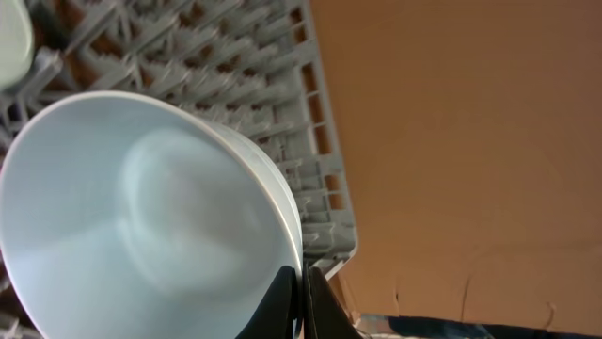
Query: how far away is the spot at (x=486, y=42) from the camera in this shot
Result: It's 39.5 centimetres away.
Query: The spot at (x=580, y=218) is how far from the camera?
Result: Somewhere near 40.1 centimetres.
Query: how far is it the spot at (x=580, y=218) to the spot at (x=118, y=194)
Result: It comes to 53.0 centimetres.
Query: Would the spot at (x=143, y=21) be more than 10 centimetres from the camera in this shot? Write 1 for yes and 0 for no.
Result: 1
Query: From this vantage point, how far off is the spot at (x=585, y=37)?
Result: 34.8 centimetres, roughly.
